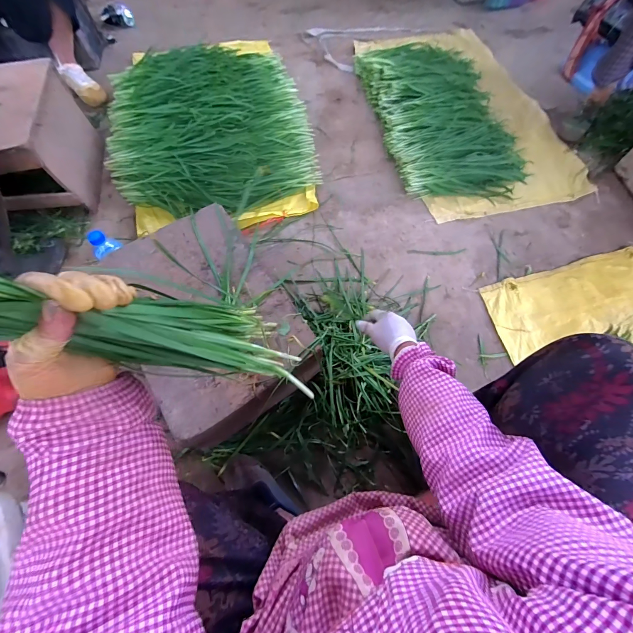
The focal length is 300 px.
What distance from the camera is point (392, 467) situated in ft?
2.203

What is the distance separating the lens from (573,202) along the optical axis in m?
0.941

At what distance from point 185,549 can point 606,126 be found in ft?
5.173

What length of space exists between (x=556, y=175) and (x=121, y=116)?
143.6 cm

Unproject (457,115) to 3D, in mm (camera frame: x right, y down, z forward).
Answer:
(453, -643, 962)

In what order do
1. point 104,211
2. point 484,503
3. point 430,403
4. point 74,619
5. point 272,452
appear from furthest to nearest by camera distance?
point 104,211 → point 272,452 → point 430,403 → point 484,503 → point 74,619

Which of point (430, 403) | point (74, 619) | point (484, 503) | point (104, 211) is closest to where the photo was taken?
point (74, 619)

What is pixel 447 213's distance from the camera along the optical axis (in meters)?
0.930

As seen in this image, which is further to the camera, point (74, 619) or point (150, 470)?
point (150, 470)

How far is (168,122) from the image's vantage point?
0.903m

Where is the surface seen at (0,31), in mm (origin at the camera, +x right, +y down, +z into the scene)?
(-1141, -1030, 1086)

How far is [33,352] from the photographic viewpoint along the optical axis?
0.219 metres

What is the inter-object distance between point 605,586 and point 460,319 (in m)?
0.672

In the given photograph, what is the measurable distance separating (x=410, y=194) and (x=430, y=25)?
1069 millimetres

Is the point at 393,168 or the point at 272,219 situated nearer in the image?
the point at 272,219

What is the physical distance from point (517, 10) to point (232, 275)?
1.802m

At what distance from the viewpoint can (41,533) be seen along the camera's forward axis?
0.750ft

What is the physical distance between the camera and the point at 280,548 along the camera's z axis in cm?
36.7

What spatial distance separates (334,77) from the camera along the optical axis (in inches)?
46.54

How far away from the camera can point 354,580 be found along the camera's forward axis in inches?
10.90

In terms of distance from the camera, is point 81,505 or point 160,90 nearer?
point 81,505

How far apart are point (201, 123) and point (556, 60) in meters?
1.384

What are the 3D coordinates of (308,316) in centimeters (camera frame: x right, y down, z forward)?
(-2.1, 0.1, 79.7)
